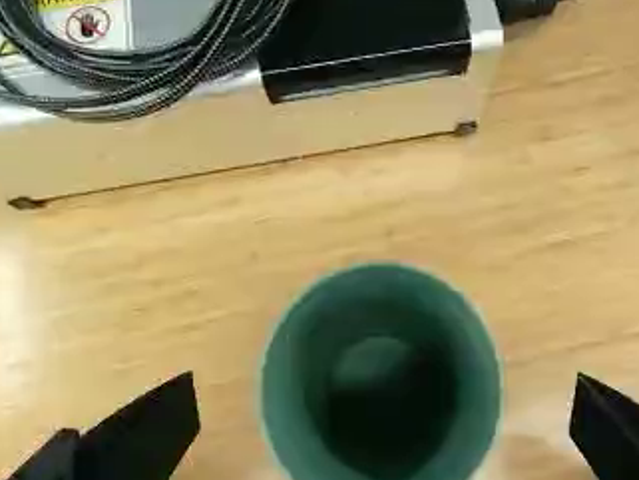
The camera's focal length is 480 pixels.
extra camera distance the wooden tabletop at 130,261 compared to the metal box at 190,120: 6.3 cm
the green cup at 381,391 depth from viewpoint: 31.4 cm
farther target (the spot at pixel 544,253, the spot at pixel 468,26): the spot at pixel 544,253
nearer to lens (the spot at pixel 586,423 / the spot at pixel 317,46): the spot at pixel 586,423
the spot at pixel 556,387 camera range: 30.8 cm
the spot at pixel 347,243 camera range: 35.8 cm
